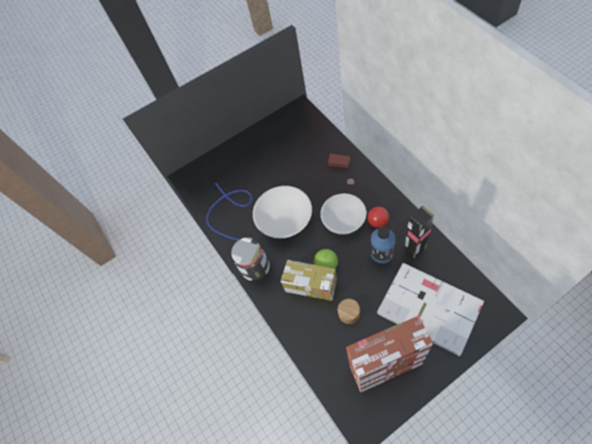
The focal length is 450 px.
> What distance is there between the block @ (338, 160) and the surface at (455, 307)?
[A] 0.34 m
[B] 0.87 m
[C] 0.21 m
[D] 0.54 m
D
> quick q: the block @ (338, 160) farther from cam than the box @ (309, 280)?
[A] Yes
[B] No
A
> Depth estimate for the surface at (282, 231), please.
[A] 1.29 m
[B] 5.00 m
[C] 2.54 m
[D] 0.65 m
A
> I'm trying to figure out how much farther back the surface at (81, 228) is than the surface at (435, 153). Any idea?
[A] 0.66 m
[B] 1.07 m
A
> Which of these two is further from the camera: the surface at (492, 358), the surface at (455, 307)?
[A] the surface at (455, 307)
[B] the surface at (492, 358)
B
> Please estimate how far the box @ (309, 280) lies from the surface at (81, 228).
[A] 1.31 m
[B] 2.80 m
A
